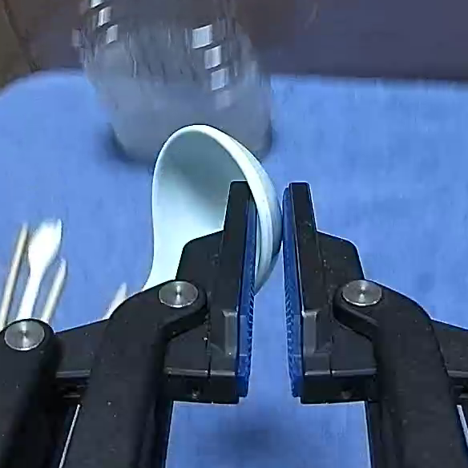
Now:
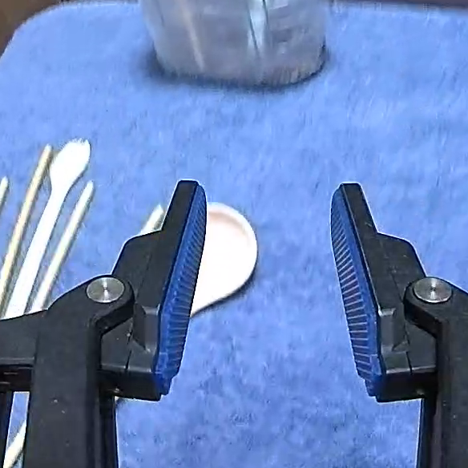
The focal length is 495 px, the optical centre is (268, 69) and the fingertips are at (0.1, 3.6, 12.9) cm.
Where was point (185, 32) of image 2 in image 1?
[140, 117]
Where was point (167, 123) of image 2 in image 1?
[130, 203]
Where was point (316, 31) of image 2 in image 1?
[261, 116]
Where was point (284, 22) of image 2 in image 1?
[229, 111]
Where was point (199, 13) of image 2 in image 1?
[152, 99]
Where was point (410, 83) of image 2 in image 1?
[351, 160]
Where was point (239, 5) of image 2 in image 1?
[189, 91]
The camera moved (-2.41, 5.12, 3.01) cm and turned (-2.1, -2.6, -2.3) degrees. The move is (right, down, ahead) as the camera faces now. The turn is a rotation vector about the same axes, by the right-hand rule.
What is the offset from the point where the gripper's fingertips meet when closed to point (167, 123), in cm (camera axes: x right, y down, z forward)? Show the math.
Same point in image 1: (130, 203)
Lens distortion: too large to triangulate
Depth by eye ≈ 35.9 cm
Right of the camera = (x - centre x) * depth / focal length = (167 - 268) * 35.9 / 495 = -7.3 cm
Down from the camera = (y - centre y) * depth / focal length = (123 - 69) * 35.9 / 495 = 3.9 cm
From the fingertips = (right, down, depth) - fingertips = (-7.3, 3.9, 35.9) - (0.1, 3.6, 12.9) = (-7.4, 0.3, 23.0) cm
Between the fingers? no
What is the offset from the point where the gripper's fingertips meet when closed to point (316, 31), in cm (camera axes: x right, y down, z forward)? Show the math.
Same point in image 1: (261, 116)
Lens distortion: small
With the camera's turn undone = (261, 116) rotated by (2.1, 2.6, 2.3) degrees = (282, 98)
Disparity in y = 98 - 31 = 67 px
Pixels from centre = 98 - 69 = 29 px
Depth = (focal length * move down - pixels from centre * move ahead) / disparity = (495 * 5.12 - 29 * 3.01) / 67 = (2534.4 - 87.29) / 67 = 2447.11 / 67 = 36.5 cm
Right of the camera = (x - centre x) * depth / focal length = (316 - 268) * 36.5 / 495 = 3.5 cm
Down from the camera = (y - centre y) * depth / focal length = (31 - 69) * 36.5 / 495 = -2.8 cm
From the fingertips = (right, down, depth) - fingertips = (3.5, -2.8, 36.5) - (0.1, 3.6, 12.9) = (3.4, -6.4, 23.6) cm
Between the fingers? no
